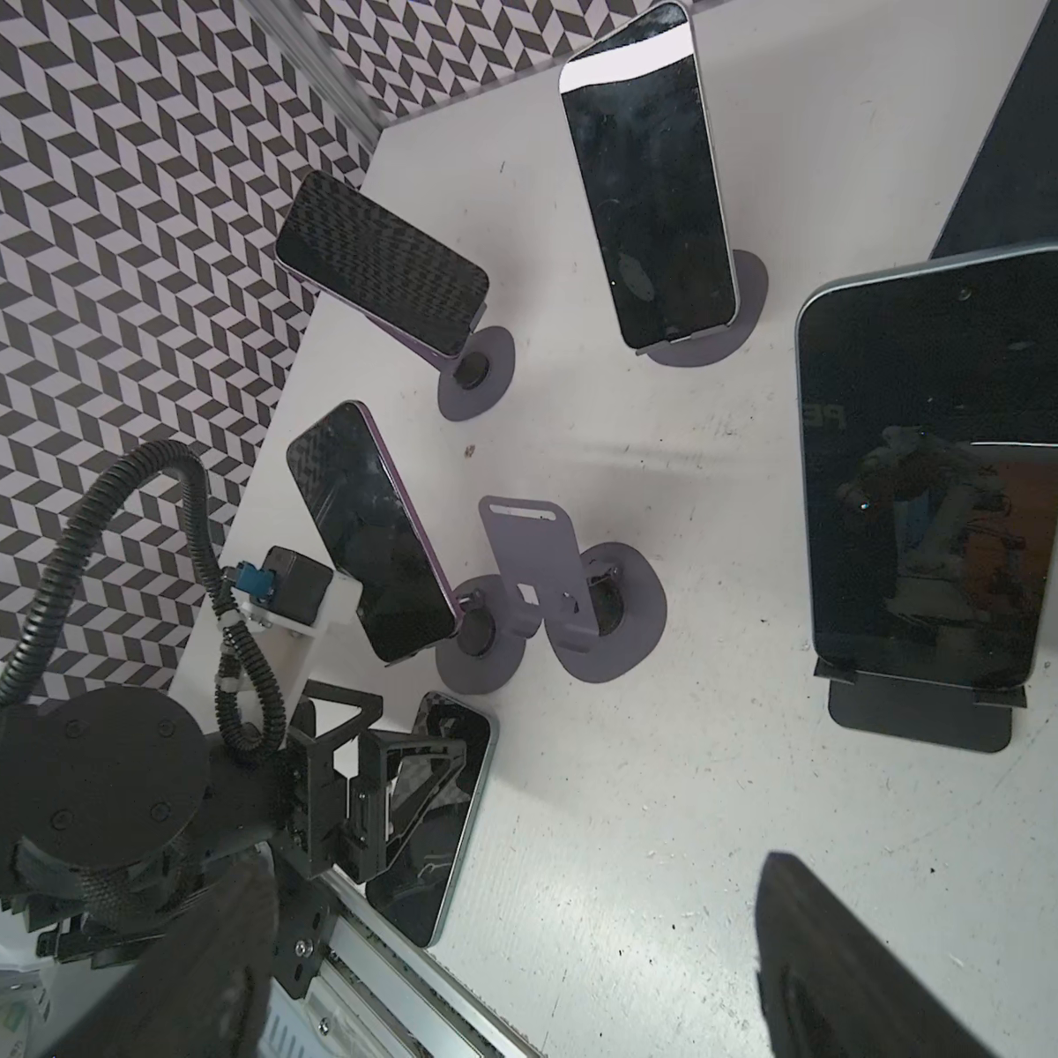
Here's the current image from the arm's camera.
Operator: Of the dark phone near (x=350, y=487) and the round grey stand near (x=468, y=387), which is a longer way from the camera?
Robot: The round grey stand, I'd say.
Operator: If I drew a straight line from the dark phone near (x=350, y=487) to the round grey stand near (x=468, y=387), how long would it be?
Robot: I'd say 17.6 centimeters.
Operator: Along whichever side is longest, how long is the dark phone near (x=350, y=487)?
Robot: Maybe 14.6 centimeters.
